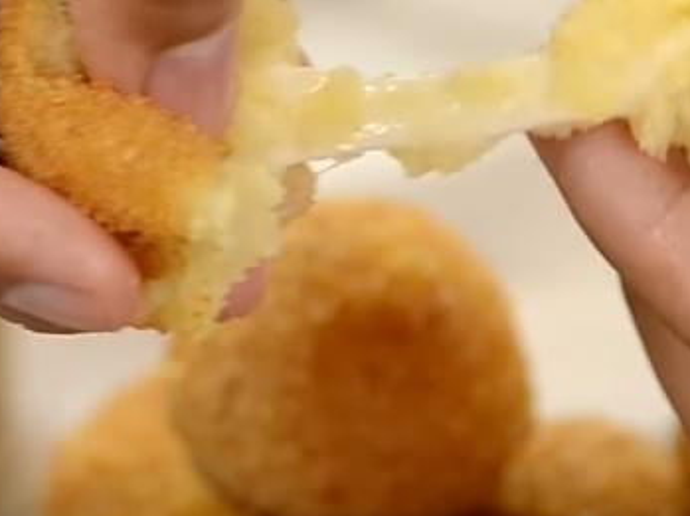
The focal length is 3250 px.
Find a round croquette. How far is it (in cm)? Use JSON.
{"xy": [360, 378], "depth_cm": 41.3}
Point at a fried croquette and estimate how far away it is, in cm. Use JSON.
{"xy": [453, 117], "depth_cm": 33.6}
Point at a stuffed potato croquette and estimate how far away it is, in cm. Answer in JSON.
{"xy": [145, 145], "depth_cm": 32.6}
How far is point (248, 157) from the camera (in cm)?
33.5
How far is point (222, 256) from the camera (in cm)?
33.0
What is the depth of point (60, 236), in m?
0.32
